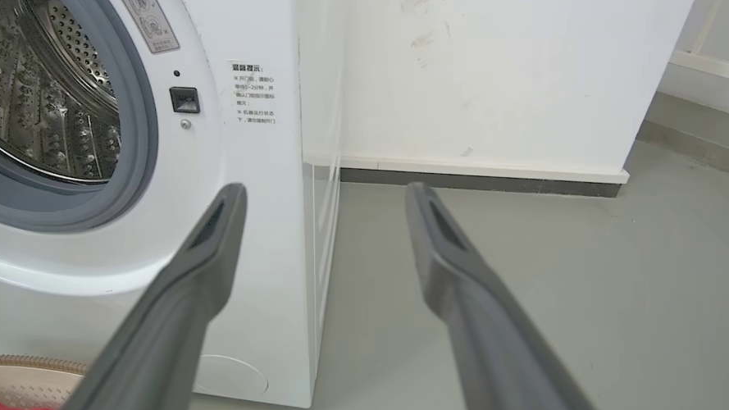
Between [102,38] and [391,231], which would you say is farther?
[391,231]

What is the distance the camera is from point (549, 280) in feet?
2.724

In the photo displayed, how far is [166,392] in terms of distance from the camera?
65 mm

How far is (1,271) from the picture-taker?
1.462 feet

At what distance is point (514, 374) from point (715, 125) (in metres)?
1.601

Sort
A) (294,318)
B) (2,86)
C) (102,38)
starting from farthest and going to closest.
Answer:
(2,86) → (294,318) → (102,38)

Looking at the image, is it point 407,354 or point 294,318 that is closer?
point 294,318

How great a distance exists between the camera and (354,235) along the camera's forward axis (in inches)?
35.63

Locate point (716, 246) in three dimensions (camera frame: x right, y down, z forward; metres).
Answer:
(0.742, 0.086, 0.923)

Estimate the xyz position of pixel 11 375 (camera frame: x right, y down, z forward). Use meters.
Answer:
(-0.443, 0.217, 0.468)

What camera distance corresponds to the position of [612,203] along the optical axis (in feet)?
3.368

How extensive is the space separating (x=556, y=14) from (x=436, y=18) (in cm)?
22.8

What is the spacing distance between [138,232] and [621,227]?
0.977m

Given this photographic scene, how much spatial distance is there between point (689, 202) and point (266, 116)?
3.728 feet

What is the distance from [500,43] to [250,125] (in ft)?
2.288

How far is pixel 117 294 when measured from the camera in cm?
44.2

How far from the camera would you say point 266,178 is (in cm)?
33.4

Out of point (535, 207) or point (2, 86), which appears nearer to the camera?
point (2, 86)

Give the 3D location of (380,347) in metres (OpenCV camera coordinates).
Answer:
(0.024, 0.233, 0.695)

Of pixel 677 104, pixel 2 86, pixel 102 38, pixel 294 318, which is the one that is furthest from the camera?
pixel 677 104

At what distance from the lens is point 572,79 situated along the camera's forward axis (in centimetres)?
87.2

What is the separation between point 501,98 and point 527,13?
0.179m

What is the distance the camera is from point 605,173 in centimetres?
99.4
